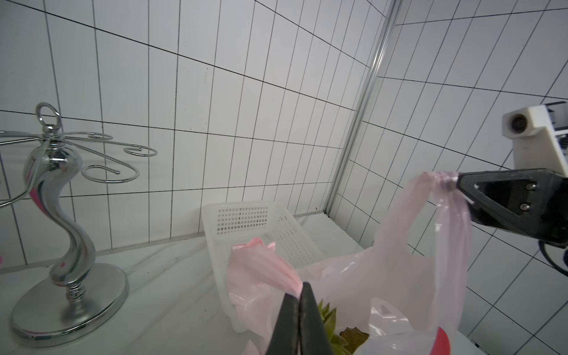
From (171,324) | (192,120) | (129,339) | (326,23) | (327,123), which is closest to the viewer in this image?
(129,339)

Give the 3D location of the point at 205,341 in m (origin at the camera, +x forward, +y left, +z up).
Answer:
(0.372, 0.166, -0.287)

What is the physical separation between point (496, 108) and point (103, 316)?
99.1cm

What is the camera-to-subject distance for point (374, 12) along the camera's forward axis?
2.270ft

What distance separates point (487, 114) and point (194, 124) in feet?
2.582

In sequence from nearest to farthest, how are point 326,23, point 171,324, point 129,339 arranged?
point 129,339 < point 171,324 < point 326,23

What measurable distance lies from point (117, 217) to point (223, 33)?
1.616ft

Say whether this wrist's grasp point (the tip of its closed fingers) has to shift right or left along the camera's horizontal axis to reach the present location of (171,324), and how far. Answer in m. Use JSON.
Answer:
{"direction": "left", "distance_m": 0.236}

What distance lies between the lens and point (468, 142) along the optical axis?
0.579 metres

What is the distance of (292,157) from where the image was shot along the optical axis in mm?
747

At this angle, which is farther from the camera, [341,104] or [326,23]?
[341,104]

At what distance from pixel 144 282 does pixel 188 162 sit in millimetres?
277

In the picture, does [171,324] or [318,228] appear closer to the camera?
[171,324]

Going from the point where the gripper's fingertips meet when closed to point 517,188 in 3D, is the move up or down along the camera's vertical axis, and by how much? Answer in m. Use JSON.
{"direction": "up", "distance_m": 0.042}

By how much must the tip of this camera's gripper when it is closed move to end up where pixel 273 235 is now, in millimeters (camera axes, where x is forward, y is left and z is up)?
(574, 69, -128)

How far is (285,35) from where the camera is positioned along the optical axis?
55.2cm

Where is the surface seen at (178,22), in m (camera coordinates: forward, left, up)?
(0.411, 0.239, 0.304)

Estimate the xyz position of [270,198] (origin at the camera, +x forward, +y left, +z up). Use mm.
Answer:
(763, 89, -70)

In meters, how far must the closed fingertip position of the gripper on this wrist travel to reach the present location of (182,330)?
0.417

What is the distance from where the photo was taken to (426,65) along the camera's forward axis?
2.166 ft

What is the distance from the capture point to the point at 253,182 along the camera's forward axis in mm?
689

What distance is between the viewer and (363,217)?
0.848 meters

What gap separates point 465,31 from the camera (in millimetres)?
580

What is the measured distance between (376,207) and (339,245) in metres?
0.209

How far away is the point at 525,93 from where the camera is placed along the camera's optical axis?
491 mm

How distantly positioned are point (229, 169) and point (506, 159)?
2.490 feet

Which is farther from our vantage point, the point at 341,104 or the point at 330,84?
the point at 341,104
